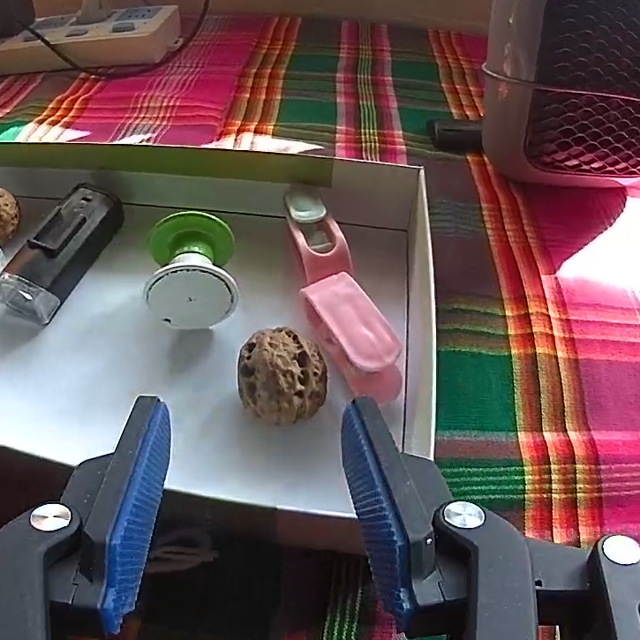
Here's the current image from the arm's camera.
Compared with the grey heater, is the walnut the object that calls for a narrower grip from the robot hand?
Answer:
Yes
For someone facing the camera, would it be right to tell them the walnut is on their left compared to the grey heater?
Answer:
No
To guard the walnut against a sideways collision with the grey heater, on which side of the walnut should a bumper go, right or left?
Answer:
Right
If the photo is trimmed a little at a time from the top, which of the grey heater or the walnut gets cut off first?
Answer:
The grey heater
In image coordinates where y increases downward, which object has the smaller y value: the grey heater or the walnut?
Answer:
The grey heater
Which is less likely to get stuck when fed through a small hole, the walnut or the grey heater?
Answer:
The walnut
